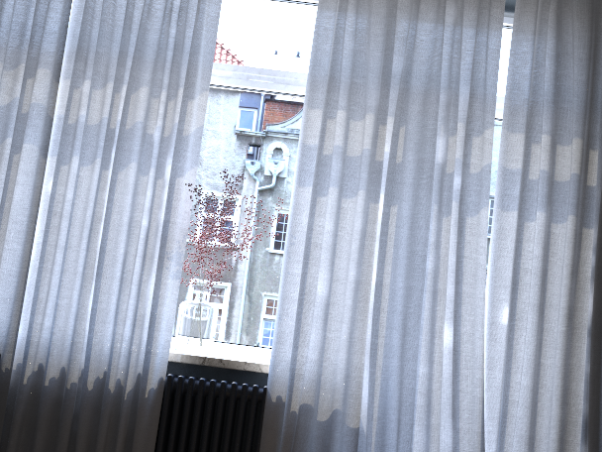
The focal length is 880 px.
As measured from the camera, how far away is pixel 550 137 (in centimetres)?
389

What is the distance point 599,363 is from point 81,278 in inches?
88.1

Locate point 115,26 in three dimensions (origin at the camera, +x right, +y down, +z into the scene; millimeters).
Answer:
(-838, -901, 3986)

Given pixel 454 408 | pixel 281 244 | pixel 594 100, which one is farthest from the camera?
pixel 281 244

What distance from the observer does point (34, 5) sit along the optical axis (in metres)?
4.06

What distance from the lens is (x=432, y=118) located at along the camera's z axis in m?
3.85

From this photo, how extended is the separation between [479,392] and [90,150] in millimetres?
1973

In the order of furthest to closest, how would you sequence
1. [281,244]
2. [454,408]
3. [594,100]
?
[281,244] → [594,100] → [454,408]

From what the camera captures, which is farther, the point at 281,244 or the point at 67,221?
the point at 281,244

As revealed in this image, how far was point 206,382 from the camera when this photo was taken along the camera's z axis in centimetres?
380

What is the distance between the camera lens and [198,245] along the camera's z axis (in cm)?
397

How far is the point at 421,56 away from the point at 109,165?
1.47 metres

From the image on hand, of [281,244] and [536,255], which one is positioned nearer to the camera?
[536,255]

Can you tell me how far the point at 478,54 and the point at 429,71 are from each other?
9.1 inches

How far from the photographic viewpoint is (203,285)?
13.7 feet

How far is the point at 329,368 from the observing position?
12.1 feet

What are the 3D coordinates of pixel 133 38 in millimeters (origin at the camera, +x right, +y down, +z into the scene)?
(-756, -846, 3978)

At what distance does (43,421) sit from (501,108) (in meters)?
2.56

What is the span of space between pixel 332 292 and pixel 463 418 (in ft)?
2.48

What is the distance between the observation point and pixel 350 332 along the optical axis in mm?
3746

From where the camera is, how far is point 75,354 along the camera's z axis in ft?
12.2

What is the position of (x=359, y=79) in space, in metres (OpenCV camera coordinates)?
(0.26, -0.65, 3.89)
